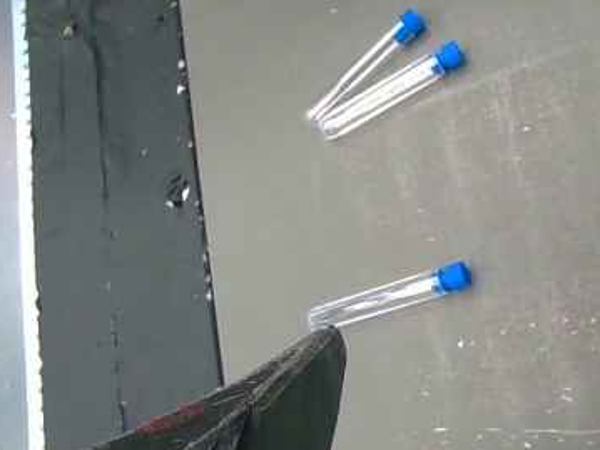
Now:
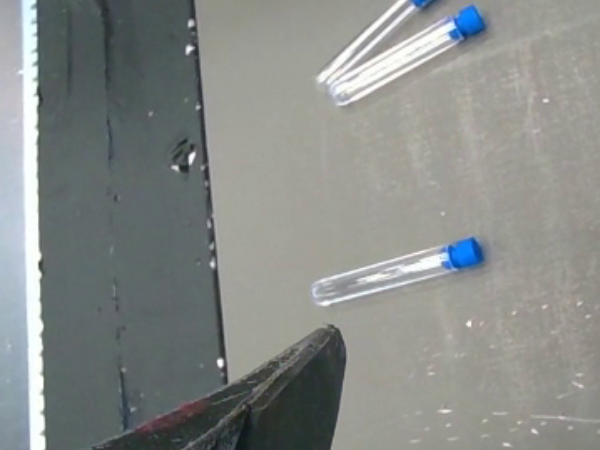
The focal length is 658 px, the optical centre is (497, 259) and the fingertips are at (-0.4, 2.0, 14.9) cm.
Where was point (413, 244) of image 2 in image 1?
[404, 269]
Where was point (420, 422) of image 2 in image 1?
[417, 441]
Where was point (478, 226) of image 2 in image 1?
[466, 251]
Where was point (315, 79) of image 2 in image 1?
[304, 115]
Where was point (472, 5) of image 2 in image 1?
[452, 41]
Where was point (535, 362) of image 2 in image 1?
[525, 378]
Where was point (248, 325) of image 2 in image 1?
[245, 354]
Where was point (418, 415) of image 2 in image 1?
[415, 435]
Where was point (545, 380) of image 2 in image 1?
[536, 395]
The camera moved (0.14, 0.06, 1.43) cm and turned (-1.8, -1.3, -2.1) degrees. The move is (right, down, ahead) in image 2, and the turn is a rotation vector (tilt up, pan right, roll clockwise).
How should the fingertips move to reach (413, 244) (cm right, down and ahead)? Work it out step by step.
Same point in image 1: (404, 269)
Lens distortion: small
With the camera's turn undone = (404, 269) rotated by (1.8, 1.3, 2.1) degrees = (419, 245)
Parallax in x = 419 - 413 = 6 px, too small to triangulate
Depth ≈ 31.9 cm
Right of the camera = (x - centre x) · depth / focal length = (413 - 497) · 31.9 / 658 = -4.1 cm
Down from the camera = (y - centre y) · depth / focal length = (244 - 259) · 31.9 / 658 = -0.7 cm
From the fingertips = (right, down, depth) - fingertips = (-4.1, -0.7, 31.9) - (-0.4, 2.0, 14.9) = (-3.7, -2.7, 17.0) cm
If I closed now, would that point be between the fingertips? no
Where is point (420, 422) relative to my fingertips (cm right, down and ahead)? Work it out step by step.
Same point in image 1: (417, 441)
Lens distortion: small
With the camera's turn undone = (417, 441) rotated by (1.8, 1.3, 2.1) degrees = (427, 416)
Parallax in x = 427 - 420 = 7 px, too small to triangulate
Depth ≈ 30.1 cm
Right of the camera = (x - centre x) · depth / focal length = (420 - 497) · 30.1 / 658 = -3.5 cm
Down from the camera = (y - centre y) · depth / focal length = (422 - 259) · 30.1 / 658 = 7.5 cm
From the fingertips = (right, down, depth) - fingertips = (-3.5, 7.5, 30.1) - (-0.4, 2.0, 14.9) = (-3.1, 5.5, 15.2) cm
If I closed now, would that point be between the fingertips? no
